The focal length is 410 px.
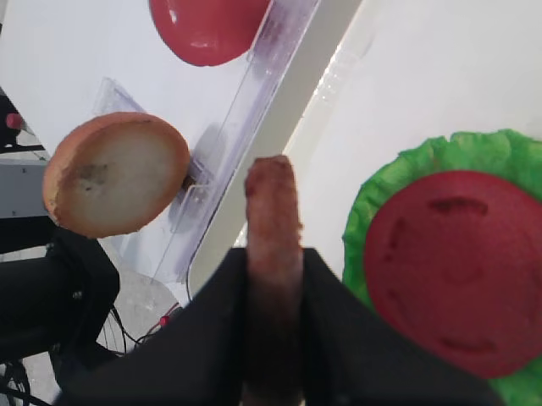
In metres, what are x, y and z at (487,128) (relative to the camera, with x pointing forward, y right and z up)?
(0.191, 0.098, 0.028)

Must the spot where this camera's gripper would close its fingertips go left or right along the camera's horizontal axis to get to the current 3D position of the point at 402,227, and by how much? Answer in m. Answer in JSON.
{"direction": "right", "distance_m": 0.057}

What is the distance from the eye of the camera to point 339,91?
0.779 ft

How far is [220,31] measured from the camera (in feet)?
0.763

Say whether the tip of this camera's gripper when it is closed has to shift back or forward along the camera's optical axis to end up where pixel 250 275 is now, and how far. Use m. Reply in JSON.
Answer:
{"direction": "back", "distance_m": 0.024}

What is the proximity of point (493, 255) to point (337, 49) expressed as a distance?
0.455ft

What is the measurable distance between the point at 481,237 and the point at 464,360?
0.050m

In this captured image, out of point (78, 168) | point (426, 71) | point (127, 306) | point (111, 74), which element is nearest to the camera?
point (426, 71)

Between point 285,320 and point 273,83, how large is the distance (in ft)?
0.623

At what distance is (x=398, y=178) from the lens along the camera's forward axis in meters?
0.189

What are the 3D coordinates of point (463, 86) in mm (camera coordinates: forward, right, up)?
(197, 90, 49)

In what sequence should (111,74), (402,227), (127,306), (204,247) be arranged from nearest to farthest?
(402,227) < (204,247) < (111,74) < (127,306)

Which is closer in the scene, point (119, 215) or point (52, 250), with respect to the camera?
point (119, 215)

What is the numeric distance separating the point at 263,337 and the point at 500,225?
0.366 ft

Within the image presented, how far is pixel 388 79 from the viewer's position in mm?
219

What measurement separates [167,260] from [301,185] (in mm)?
135

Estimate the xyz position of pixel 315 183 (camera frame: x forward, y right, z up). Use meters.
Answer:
(0.248, 0.025, 0.004)

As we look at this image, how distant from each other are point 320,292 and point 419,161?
0.365 feet

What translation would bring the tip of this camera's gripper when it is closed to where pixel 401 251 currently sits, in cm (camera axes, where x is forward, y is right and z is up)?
(6.0, 5.7, -0.2)

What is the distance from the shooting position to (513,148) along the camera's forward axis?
6.41 inches

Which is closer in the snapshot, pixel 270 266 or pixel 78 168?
pixel 270 266

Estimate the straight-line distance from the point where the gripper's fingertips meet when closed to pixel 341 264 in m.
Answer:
0.125

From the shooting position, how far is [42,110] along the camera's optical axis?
0.468 m

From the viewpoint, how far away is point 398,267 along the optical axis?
0.184m

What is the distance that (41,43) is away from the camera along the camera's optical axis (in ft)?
1.524

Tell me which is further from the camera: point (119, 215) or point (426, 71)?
point (119, 215)

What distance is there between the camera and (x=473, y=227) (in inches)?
6.48
